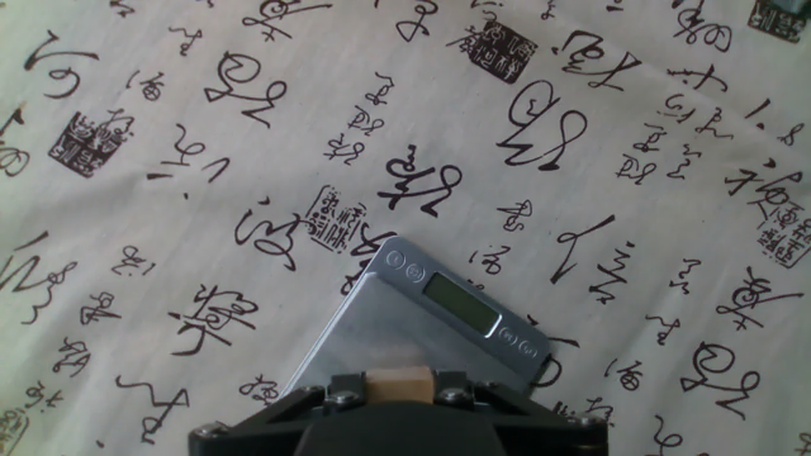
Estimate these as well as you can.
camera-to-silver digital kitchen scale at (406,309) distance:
12 inches.
